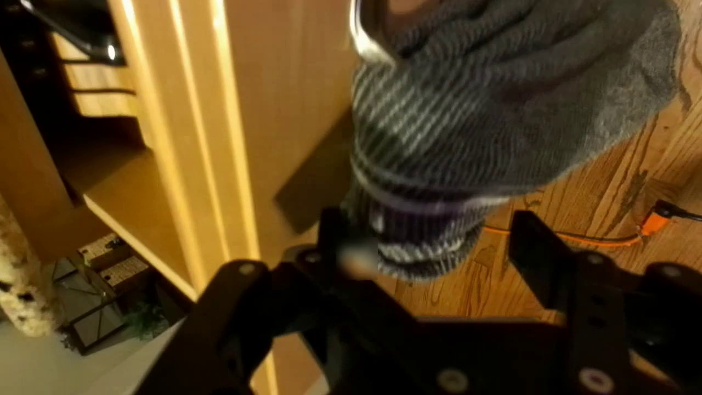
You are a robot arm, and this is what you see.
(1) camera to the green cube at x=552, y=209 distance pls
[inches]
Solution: I don't see a green cube.
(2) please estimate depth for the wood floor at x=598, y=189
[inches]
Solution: It's roughly 36.8 inches from the lens.
